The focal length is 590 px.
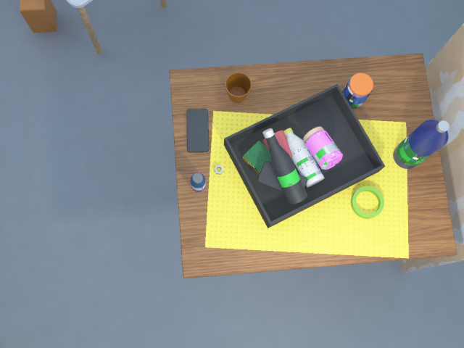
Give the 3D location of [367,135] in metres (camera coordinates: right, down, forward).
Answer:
(0.418, -0.118, 1.826)

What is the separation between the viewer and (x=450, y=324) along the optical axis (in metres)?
2.514

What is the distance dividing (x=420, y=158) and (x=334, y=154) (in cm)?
25.8

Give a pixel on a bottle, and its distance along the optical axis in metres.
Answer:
[198, 182], 1.754 metres

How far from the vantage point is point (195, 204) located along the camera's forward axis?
1.836 meters

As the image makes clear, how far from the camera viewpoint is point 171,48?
276.0 cm

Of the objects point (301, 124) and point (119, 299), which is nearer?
point (301, 124)

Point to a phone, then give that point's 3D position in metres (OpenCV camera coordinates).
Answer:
(197, 130), at (-0.110, -0.137, 1.882)

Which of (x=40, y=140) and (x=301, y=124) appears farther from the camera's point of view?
(x=40, y=140)

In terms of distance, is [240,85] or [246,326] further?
[246,326]

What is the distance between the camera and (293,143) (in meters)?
1.828

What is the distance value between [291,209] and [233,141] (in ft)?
0.919

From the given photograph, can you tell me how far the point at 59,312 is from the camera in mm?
2470

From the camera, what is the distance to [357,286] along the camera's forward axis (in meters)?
2.538

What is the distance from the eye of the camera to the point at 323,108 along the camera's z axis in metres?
1.918

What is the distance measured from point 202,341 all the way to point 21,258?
2.775 feet

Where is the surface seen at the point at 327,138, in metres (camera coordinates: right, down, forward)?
(0.285, -0.107, 1.765)

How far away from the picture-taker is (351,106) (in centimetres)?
190.9

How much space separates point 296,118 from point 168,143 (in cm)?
89.5
